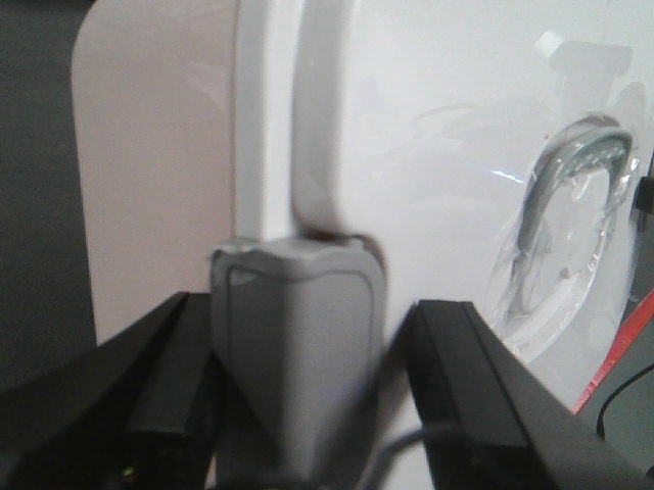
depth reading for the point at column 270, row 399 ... 9 centimetres
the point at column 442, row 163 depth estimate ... 11 centimetres
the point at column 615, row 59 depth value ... 17 centimetres
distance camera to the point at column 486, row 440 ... 7 centimetres
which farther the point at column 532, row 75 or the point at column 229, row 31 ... The point at column 532, row 75
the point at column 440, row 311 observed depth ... 11 centimetres
